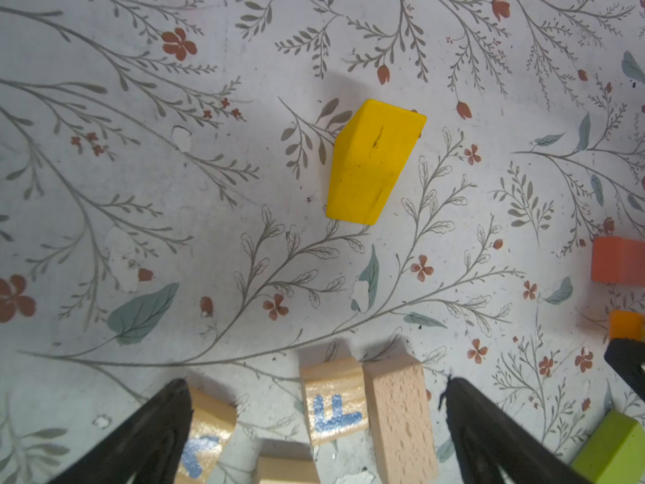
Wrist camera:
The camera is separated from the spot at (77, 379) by 11.8cm.
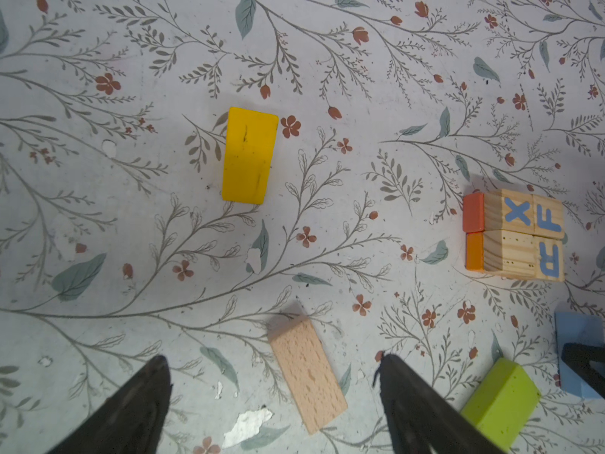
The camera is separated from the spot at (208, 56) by 18.2cm.
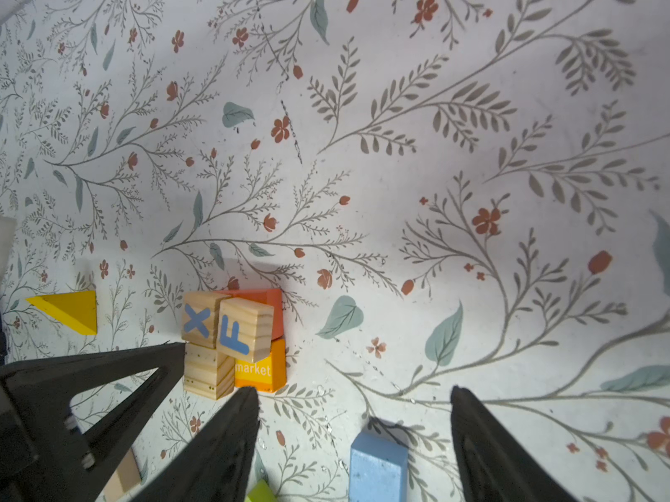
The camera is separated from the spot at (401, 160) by 15.5cm.
